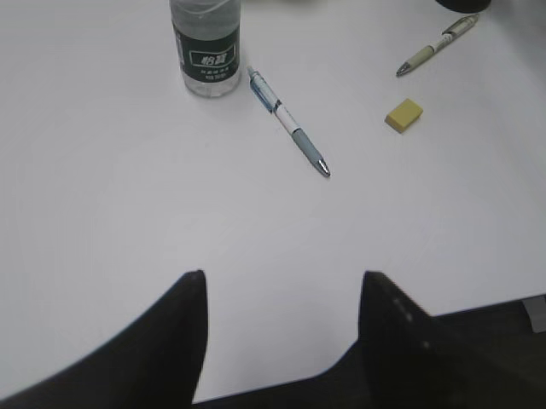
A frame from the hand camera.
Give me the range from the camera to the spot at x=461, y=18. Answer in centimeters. 50.3 centimeters
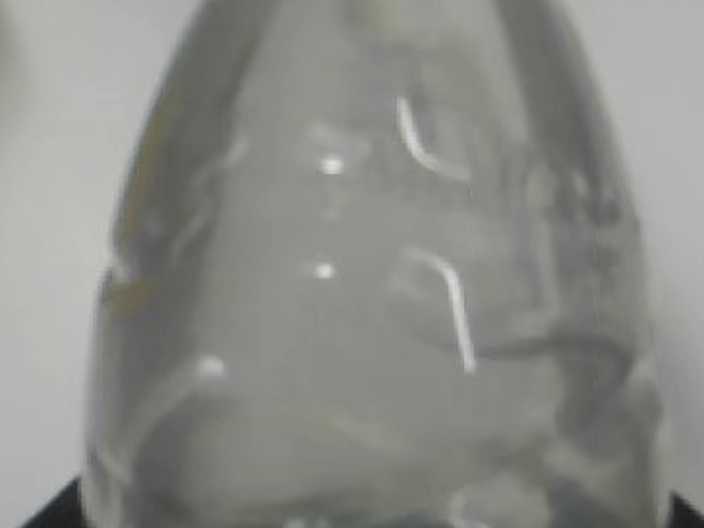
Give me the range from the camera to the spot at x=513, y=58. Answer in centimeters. 32.6 centimeters
